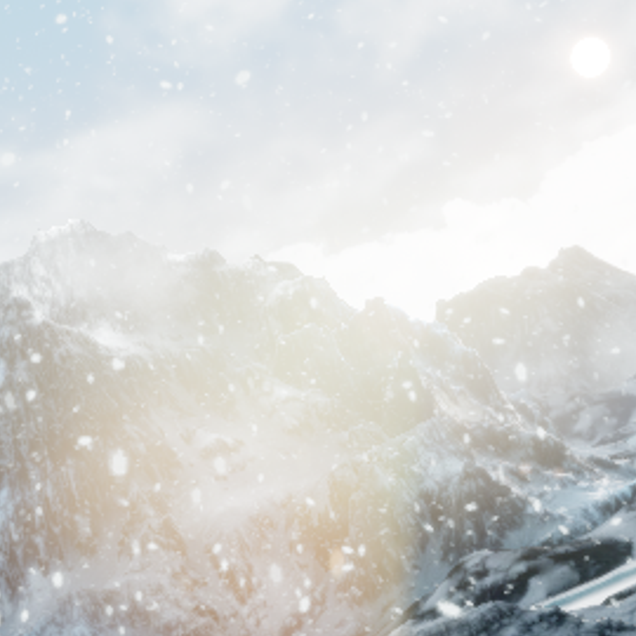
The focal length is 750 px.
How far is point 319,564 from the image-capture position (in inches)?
1021

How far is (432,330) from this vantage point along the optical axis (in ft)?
156

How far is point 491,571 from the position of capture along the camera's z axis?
18.4 meters

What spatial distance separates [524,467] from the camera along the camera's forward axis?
85.6 ft

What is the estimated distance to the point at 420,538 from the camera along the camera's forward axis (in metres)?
24.4

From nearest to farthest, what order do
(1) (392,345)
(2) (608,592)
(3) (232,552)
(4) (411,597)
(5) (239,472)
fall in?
(2) (608,592) < (4) (411,597) < (3) (232,552) < (5) (239,472) < (1) (392,345)

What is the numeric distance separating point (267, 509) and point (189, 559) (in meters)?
3.84

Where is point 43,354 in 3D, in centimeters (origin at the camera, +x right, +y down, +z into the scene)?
(-1262, 158, 3857)

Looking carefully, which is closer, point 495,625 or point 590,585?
point 495,625

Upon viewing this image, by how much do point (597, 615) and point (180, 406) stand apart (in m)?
31.3

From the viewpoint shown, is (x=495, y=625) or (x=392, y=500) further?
(x=392, y=500)

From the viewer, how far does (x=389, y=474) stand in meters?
26.7

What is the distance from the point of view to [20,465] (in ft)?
116

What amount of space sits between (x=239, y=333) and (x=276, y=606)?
2760cm

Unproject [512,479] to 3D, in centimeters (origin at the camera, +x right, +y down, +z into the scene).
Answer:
(662, 537, 2496)

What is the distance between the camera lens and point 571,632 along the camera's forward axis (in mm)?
10314

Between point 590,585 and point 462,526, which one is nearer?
point 590,585

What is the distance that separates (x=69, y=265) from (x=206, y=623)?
33.0 metres

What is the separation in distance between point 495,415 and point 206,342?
19.0m

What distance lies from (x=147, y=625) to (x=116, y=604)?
4.00 feet

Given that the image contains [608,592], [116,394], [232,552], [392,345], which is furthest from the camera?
[392,345]

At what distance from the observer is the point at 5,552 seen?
108 feet

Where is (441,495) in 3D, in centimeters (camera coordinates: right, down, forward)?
(427, 588, 2526)
